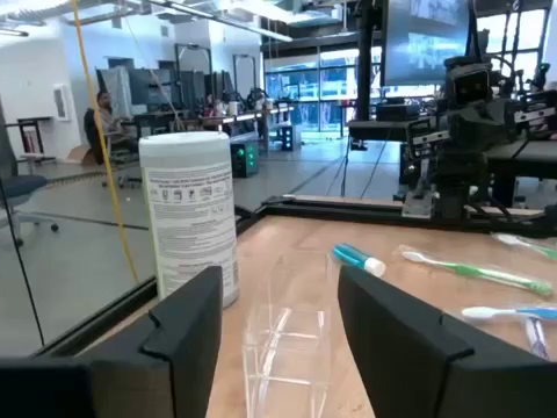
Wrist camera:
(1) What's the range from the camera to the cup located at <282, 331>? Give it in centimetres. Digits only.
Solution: 41.8
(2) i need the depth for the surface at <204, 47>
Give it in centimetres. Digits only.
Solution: 546.4
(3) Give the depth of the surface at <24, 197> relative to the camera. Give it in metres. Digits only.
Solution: 3.222
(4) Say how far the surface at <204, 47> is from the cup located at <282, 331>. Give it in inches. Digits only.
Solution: 226.2
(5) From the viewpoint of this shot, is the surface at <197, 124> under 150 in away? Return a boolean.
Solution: False
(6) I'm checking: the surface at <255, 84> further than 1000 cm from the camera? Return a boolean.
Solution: False
